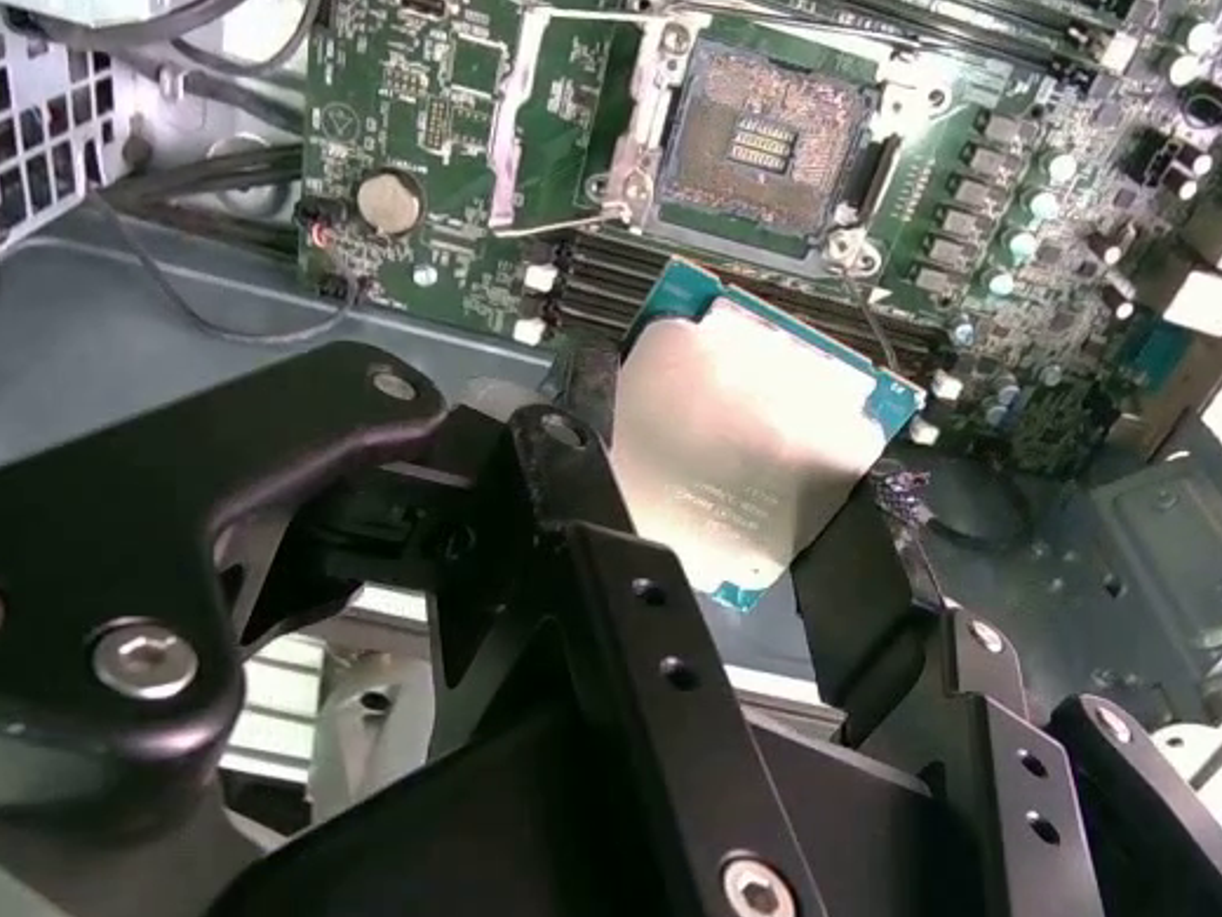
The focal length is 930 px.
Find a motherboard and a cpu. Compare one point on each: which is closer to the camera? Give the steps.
Motherboard: at (1042, 245), depth ≈ 31.3 cm
Cpu: at (748, 431), depth ≈ 14.3 cm
Compare the depths: 14.3 < 31.3
Answer: cpu
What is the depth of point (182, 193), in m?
0.320
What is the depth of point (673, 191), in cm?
30.3
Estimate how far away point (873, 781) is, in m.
0.089
